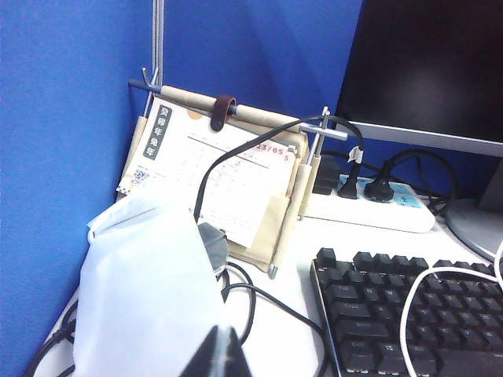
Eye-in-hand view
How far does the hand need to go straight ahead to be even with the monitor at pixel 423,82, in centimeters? Looks like 32.3 centimeters.
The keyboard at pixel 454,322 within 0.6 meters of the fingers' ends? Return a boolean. True
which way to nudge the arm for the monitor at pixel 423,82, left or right For the monitor at pixel 423,82, it's right.
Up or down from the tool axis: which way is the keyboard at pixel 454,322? To aim directly at the keyboard at pixel 454,322, the end effector must shift, in its own frame, down.
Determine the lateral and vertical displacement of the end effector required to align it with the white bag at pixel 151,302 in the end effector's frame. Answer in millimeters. It's 63 millimeters to the left and 101 millimeters down.
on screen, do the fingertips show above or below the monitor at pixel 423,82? The fingertips appear below the monitor at pixel 423,82 in the image.
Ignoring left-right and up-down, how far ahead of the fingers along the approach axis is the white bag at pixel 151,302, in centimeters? 10.6 centimeters in the pointing direction.
